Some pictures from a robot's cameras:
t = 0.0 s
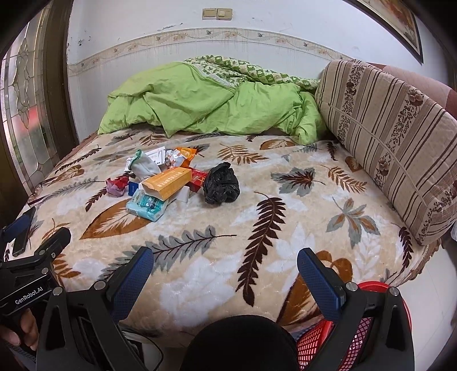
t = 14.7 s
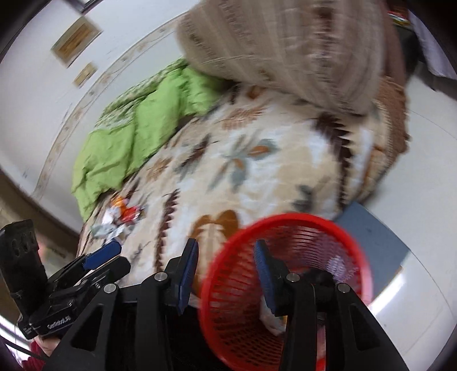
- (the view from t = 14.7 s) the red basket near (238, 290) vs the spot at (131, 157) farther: the spot at (131, 157)
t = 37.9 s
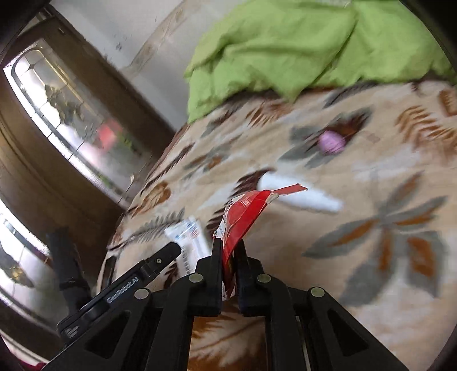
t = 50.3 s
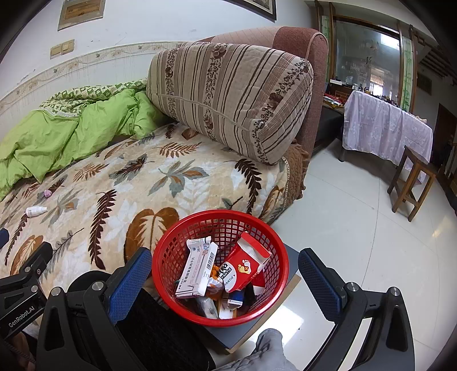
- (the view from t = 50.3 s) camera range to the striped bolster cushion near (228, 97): 438 millimetres
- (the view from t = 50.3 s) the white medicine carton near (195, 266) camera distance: 276 millimetres
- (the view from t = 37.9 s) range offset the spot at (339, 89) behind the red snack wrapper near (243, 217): 170 millimetres
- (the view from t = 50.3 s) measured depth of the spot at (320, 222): 876 millimetres
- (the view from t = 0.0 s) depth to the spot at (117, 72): 733 millimetres
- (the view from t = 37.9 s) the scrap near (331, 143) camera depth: 193 millimetres
